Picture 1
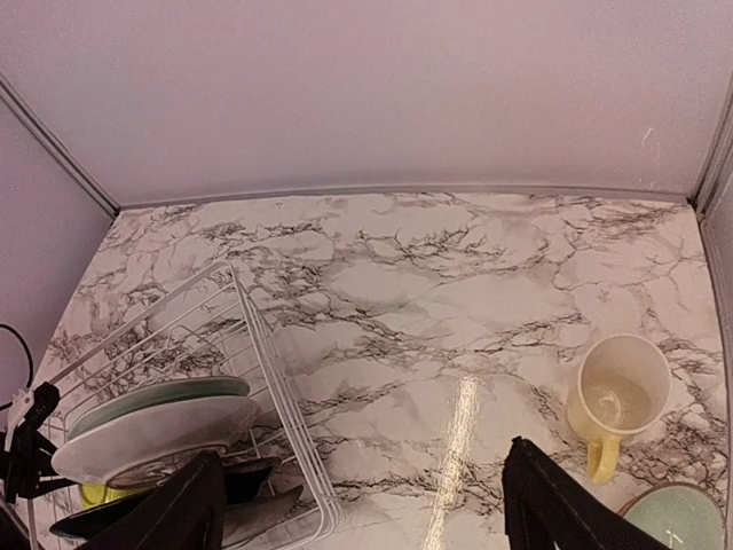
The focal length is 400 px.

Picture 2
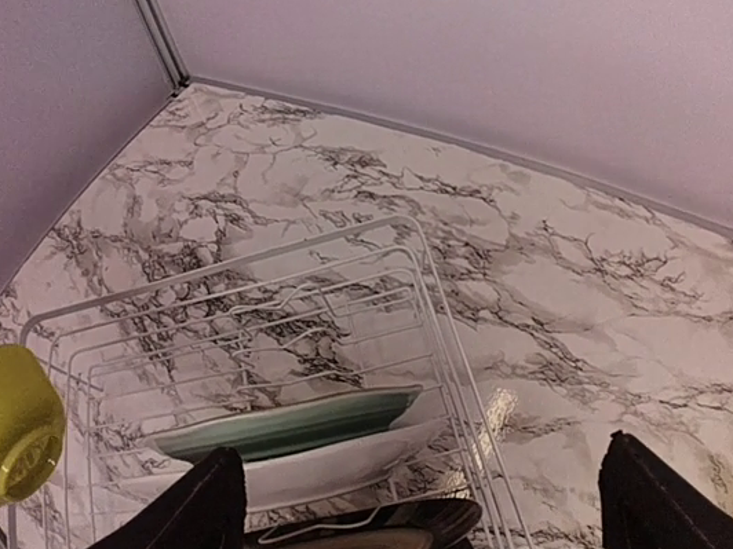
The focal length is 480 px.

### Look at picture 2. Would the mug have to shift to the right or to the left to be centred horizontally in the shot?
right

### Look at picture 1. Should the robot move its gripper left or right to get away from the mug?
left

